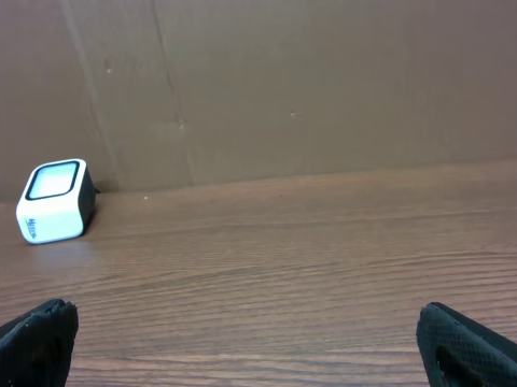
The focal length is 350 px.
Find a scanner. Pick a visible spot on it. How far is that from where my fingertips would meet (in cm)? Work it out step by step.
Where the fingertips would meet: at (252, 320), depth ≈ 9.5 cm
Scanner: at (55, 201), depth ≈ 51.5 cm
Ahead = object depth - fingertip depth = 51.5 - 9.5 = 42.0 cm
Right of the fingertips ≈ -29.3 cm
Down from the fingertips ≈ -2.1 cm
Total distance = sqrt(ahead^2 + right^2 + down^2) = sqrt(42.0^2 + (-29.3)^2 + (-2.1)^2) = 51.3 cm
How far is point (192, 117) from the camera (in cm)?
61.0
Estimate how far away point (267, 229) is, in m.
0.489
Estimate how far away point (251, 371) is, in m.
0.288
